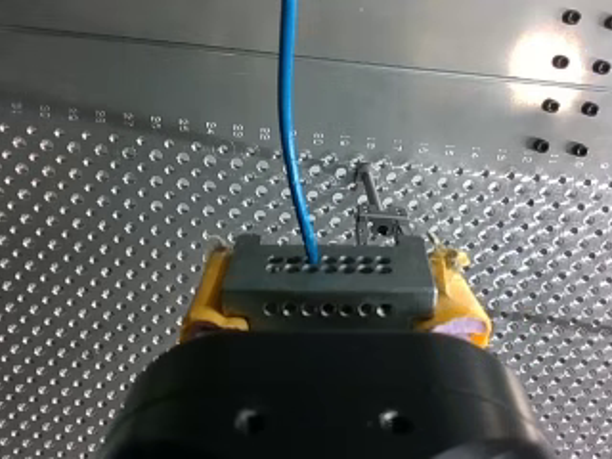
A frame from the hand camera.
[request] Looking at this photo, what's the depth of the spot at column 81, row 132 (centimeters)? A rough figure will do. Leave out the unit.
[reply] 46
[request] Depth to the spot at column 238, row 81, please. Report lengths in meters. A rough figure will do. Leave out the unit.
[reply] 0.44
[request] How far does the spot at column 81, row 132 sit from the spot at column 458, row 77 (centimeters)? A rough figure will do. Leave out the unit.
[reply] 29
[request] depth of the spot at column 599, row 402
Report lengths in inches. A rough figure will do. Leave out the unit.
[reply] 21
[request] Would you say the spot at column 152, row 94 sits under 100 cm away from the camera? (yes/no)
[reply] Yes.
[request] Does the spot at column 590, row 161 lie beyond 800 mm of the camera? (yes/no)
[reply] No.
